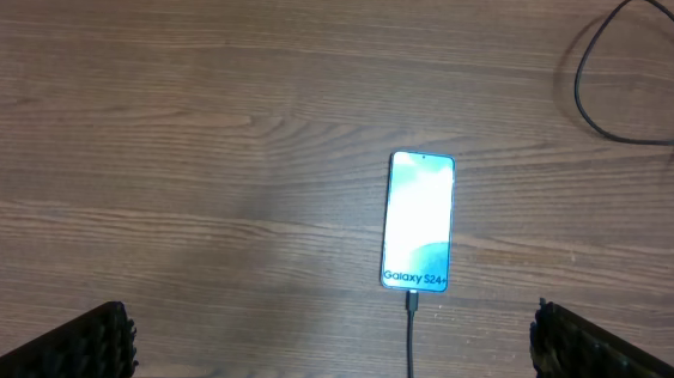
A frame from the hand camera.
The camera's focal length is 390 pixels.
How far is the phone located at [423, 171] laterally from where the fingertips are in centimeters? right: 11.5 cm
What distance is the phone located at [423, 171] from the camera at in centimeters? 45.3 cm
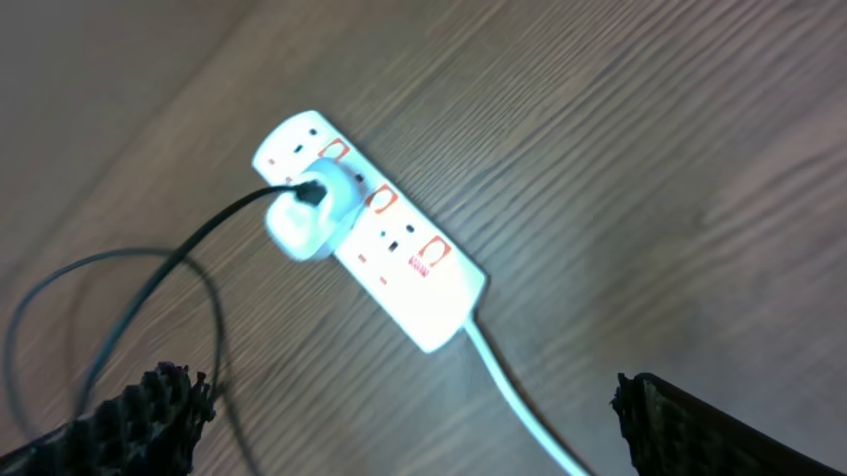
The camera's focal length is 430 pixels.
What distance is the white power strip located at [421, 278] from the camera at in centimeters? 30.1 cm
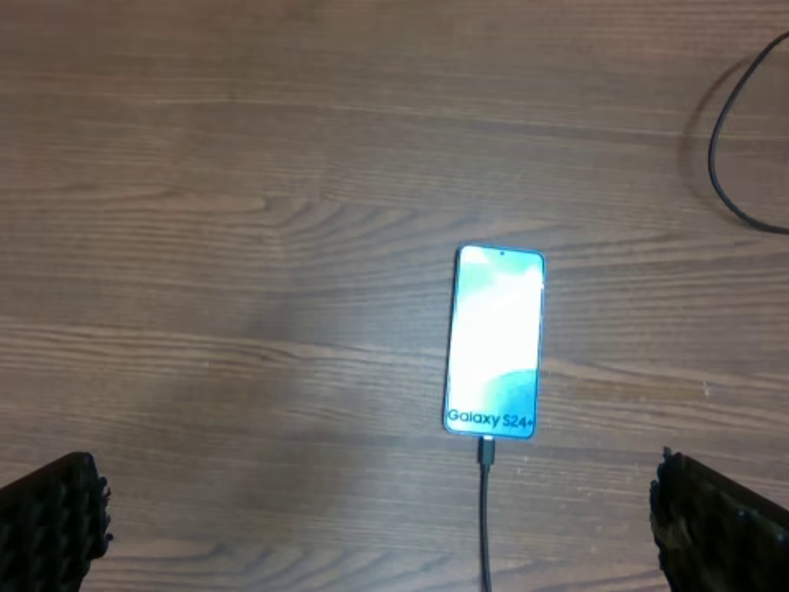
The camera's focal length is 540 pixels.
What distance is the phone located at [500, 277] from the camera at in centimeters? 45.3 cm
